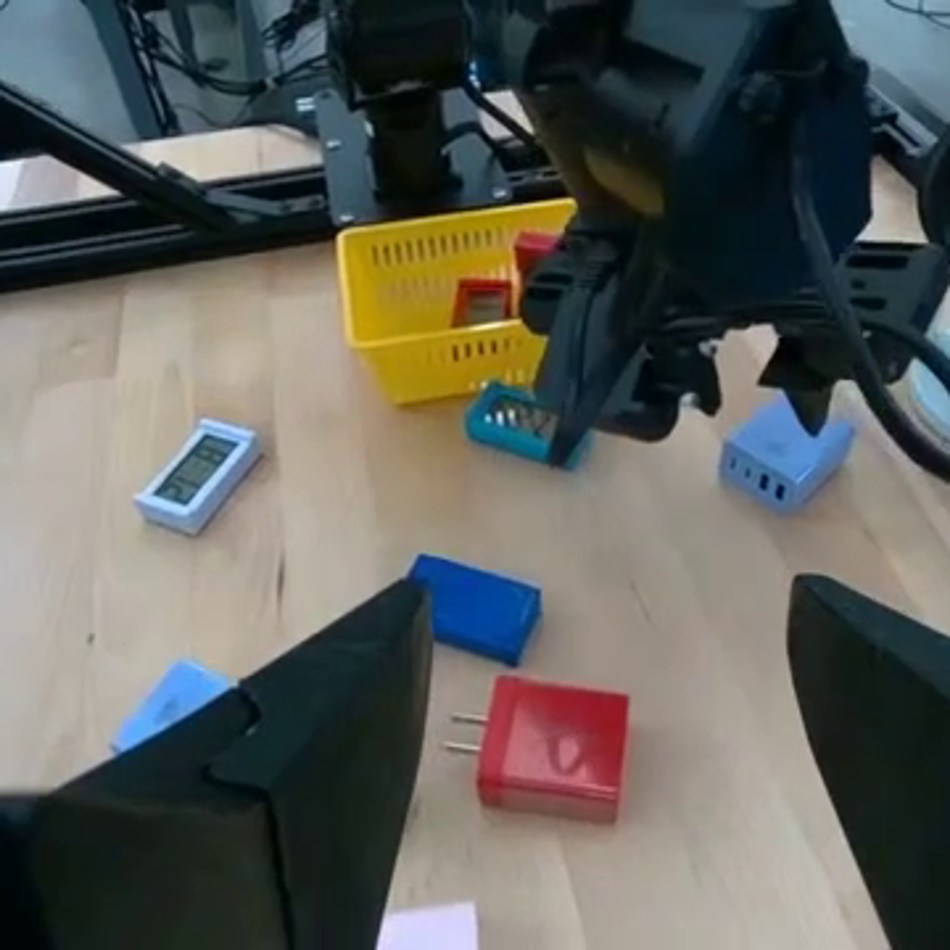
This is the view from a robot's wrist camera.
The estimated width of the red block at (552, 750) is 0.053 meters.
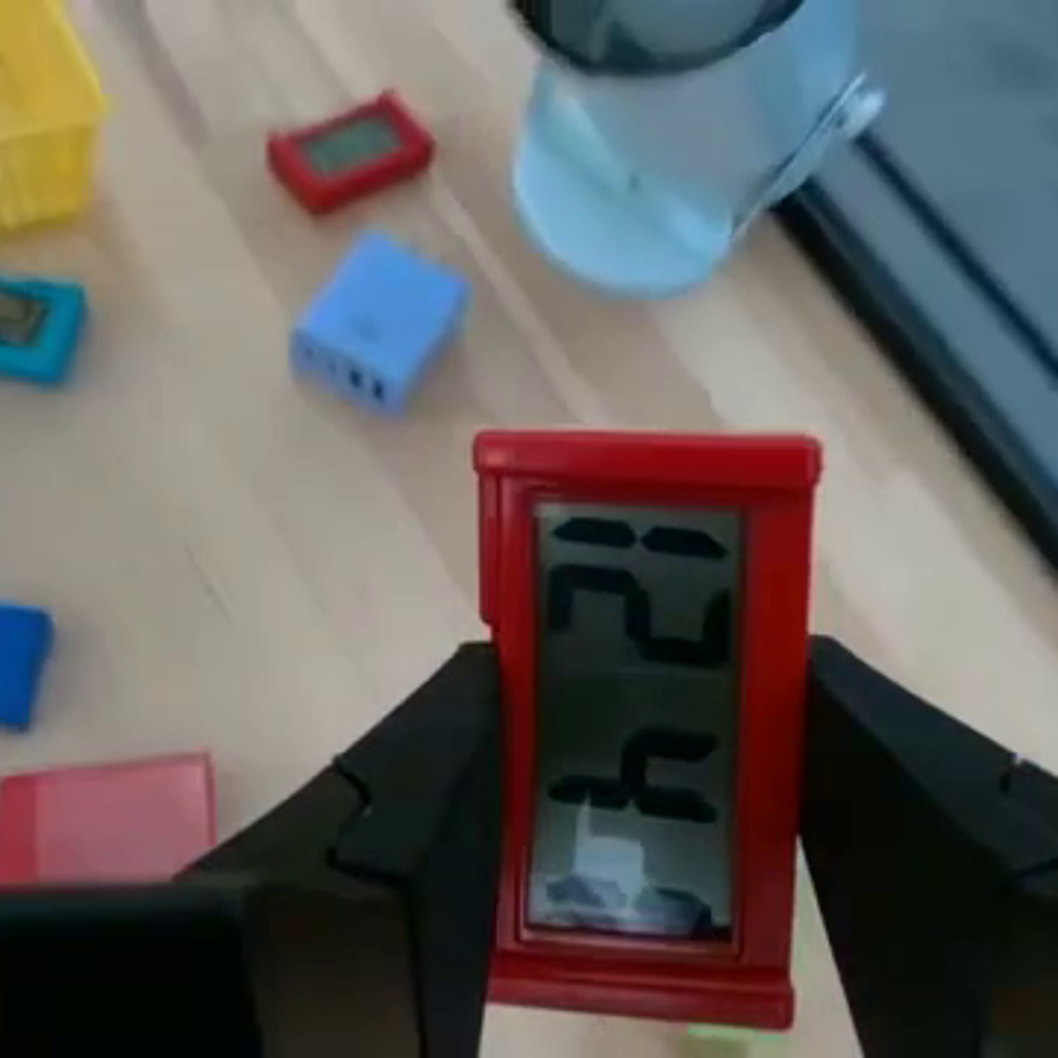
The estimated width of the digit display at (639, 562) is 0.020 meters.
